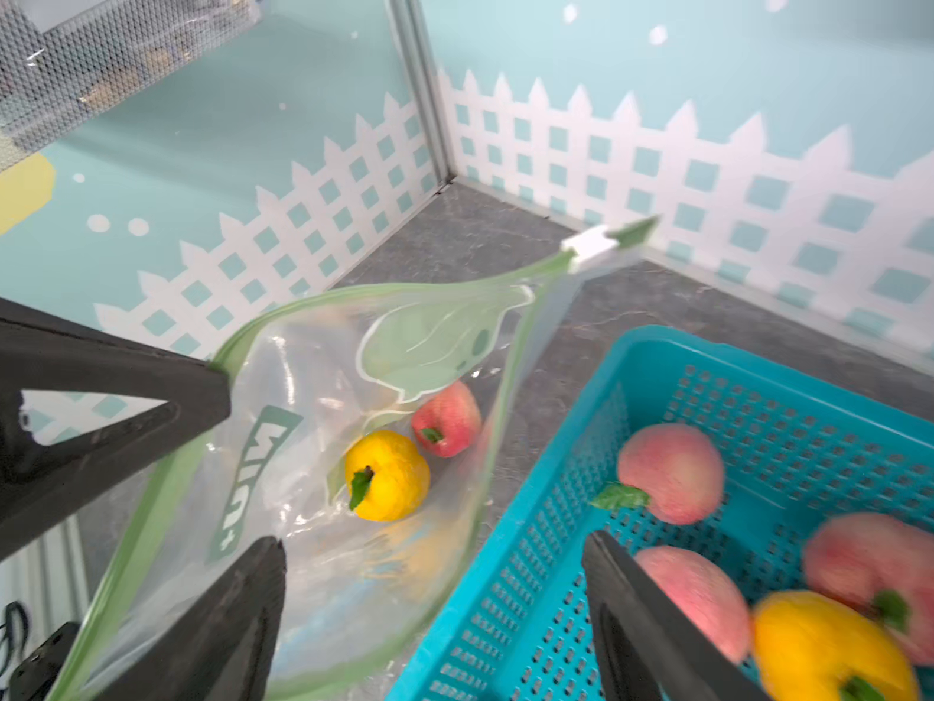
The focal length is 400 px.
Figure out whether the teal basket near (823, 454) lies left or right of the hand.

right

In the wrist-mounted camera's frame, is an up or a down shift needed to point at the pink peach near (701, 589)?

down

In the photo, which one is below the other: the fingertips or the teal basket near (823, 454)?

The fingertips

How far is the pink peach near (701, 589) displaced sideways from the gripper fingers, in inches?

7 right

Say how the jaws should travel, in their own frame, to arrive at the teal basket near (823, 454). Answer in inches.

11 right, 4 down, 6 forward

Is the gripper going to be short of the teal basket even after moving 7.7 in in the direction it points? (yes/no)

No

